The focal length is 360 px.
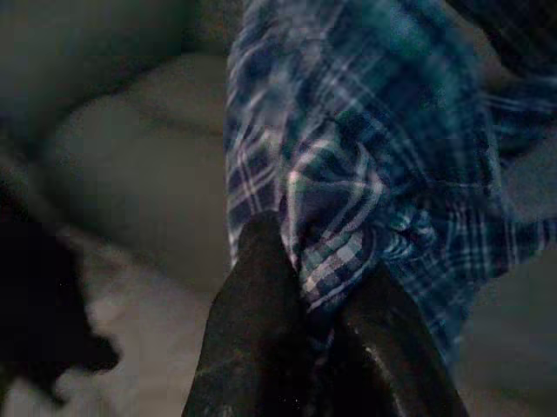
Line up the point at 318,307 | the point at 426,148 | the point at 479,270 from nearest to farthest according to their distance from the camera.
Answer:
the point at 318,307 < the point at 426,148 < the point at 479,270

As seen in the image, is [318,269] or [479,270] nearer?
[318,269]

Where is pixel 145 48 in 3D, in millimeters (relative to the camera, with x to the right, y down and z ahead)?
(-311, -366, 801)

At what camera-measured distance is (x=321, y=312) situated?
62mm

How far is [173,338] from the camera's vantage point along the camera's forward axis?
83.9 cm

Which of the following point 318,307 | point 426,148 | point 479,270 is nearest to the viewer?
point 318,307

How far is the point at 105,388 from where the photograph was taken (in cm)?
80.1

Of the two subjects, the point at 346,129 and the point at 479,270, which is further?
the point at 479,270

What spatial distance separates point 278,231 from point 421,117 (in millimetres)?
44

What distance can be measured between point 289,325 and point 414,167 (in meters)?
0.053

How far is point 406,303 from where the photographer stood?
61mm

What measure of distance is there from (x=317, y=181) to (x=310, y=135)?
0.014 m

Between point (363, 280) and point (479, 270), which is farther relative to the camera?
point (479, 270)

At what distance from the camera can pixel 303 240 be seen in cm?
6.5

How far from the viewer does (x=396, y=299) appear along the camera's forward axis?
6.0 cm

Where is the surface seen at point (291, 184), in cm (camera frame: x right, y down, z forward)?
(0.2, -0.4, 6.6)

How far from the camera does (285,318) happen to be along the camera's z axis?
0.186 feet

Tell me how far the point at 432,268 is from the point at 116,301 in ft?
3.189

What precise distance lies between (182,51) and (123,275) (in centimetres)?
61.8

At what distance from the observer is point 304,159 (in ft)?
0.223

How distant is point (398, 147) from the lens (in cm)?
8.3

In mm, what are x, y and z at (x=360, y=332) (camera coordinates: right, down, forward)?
(13, 20, 57)
